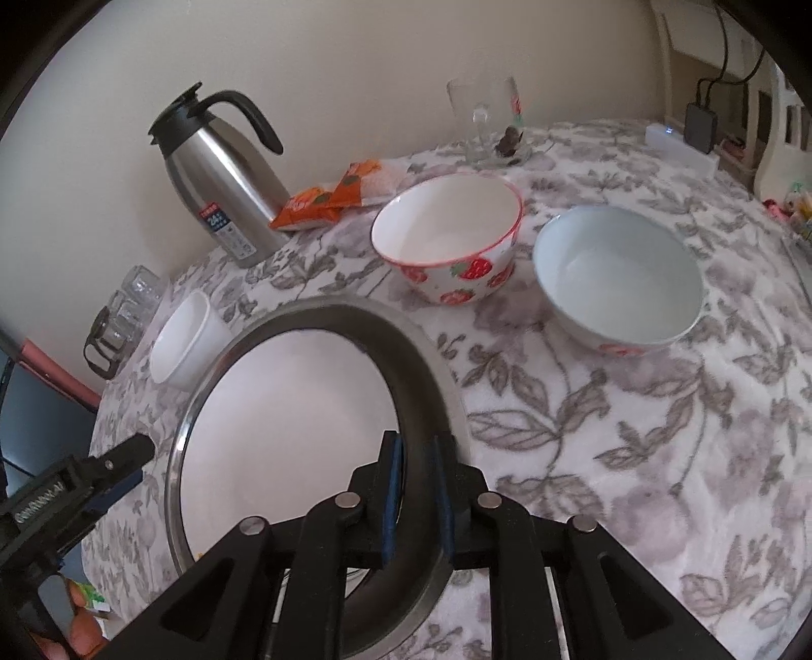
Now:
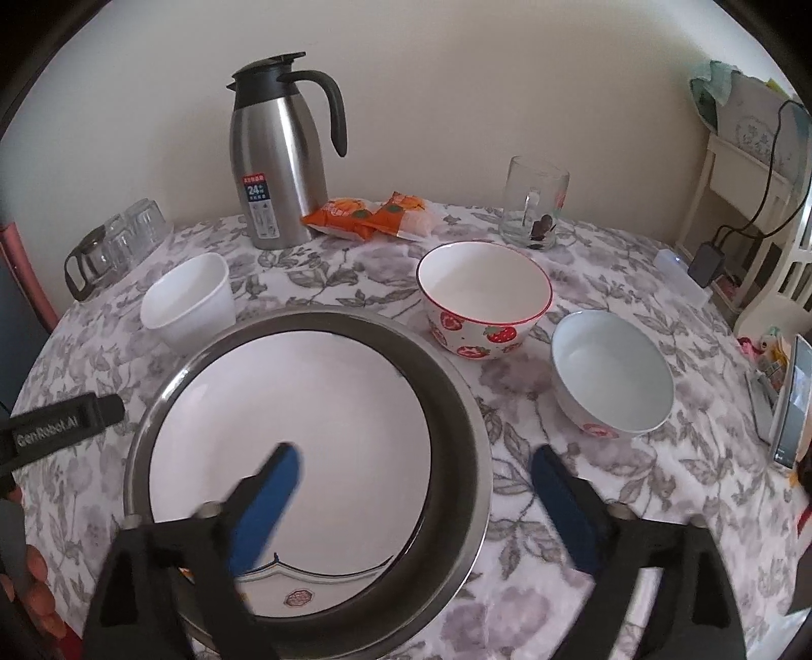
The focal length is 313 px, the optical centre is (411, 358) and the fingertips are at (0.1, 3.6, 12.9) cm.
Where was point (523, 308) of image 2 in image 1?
[494, 232]
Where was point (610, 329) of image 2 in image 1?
[605, 224]
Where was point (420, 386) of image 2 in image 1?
[387, 356]
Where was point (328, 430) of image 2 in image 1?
[320, 425]
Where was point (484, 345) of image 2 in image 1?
[463, 287]
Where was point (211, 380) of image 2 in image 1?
[213, 413]
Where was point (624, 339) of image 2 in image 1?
[626, 231]
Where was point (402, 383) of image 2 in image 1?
[365, 359]
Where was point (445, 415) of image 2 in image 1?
[421, 379]
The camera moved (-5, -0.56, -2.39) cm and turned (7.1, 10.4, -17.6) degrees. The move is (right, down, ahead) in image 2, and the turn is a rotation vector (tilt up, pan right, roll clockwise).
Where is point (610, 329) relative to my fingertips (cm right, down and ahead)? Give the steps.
Match in image 1: (605, 224)
Lens distortion: too large to triangulate
Estimated depth ≈ 23.0 cm
Right of the camera ≈ 17.2 cm
Down from the camera ≈ -2.5 cm
From the fingertips = (right, down, depth) - fingertips = (17.2, -2.5, 23.0) - (0.1, 3.6, 12.9) = (17.1, -6.1, 10.1) cm
Is that point where the fingertips would close? no
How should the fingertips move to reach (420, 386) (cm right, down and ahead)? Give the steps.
Match in image 1: (387, 356)
Lens distortion: small
Without the rotation = (387, 356) rotated by (-7.1, -10.4, 17.6) degrees = (325, 379)
Parallax in x = 325 - 420 = -95 px
Pixels from centre = 325 - 411 = -86 px
Depth = (focal length * move right - pixels from centre * move ahead) / parallax = (313 * (-5) - (-86) * (-2.39)) / (-95) = (-1565 - 205.54) / (-95) = -1770.54 / (-95) = 18.6 cm
Right of the camera = (x - centre x) * depth / focal length = (420 - 411) * 18.6 / 313 = 0.5 cm
Down from the camera = (y - centre y) * depth / focal length = (386 - 358) * 18.6 / 313 = 1.7 cm
From the fingertips = (right, down, depth) - fingertips = (0.5, 1.7, 18.6) - (0.1, 3.6, 12.9) = (0.4, -1.9, 5.7) cm
Is that point where the fingertips would close? no
